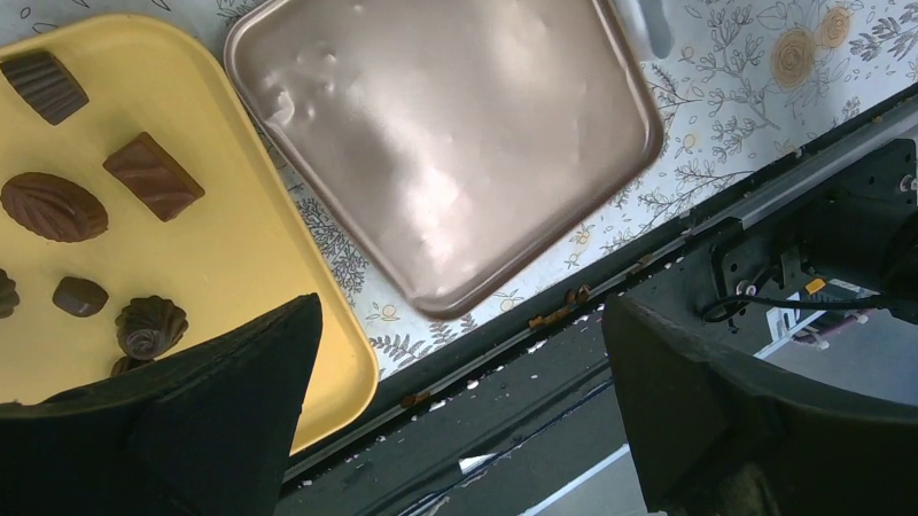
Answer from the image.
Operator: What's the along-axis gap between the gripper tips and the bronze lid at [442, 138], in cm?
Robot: 13.2 centimetres
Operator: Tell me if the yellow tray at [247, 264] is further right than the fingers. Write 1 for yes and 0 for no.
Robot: 0
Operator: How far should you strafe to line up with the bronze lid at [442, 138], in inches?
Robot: left 0.5 inches
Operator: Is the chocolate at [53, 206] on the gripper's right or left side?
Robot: left
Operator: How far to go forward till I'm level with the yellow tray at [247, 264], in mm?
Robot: 69 millimetres
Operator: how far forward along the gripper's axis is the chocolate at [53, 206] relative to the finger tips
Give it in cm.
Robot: 5.9 centimetres
